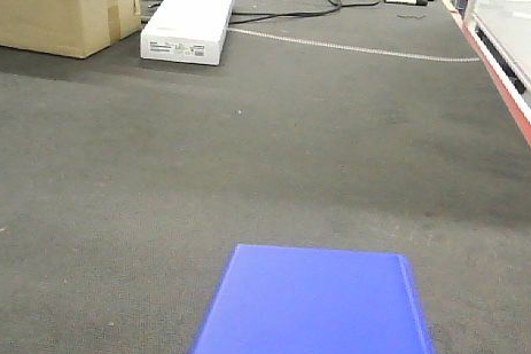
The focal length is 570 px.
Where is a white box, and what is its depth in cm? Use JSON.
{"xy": [187, 29], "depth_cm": 106.8}
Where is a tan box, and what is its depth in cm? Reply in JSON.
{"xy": [64, 28], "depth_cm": 97.3}
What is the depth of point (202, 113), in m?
0.861
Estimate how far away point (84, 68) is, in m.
0.965
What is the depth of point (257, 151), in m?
0.774
